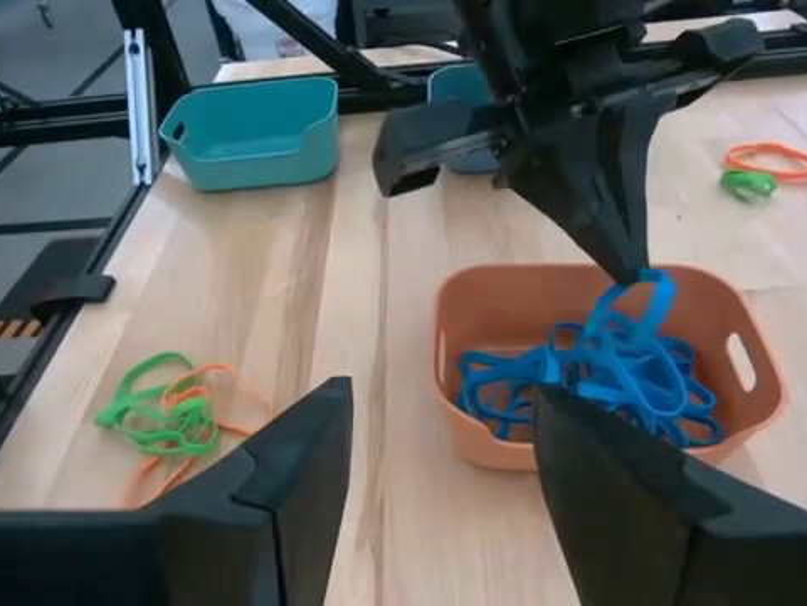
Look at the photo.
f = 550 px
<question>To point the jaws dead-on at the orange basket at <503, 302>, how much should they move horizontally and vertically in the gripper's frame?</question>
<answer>It's 5.2 centimeters right and 5.3 centimeters down.</answer>
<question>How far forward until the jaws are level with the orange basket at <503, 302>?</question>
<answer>Around 20.0 centimeters forward.</answer>
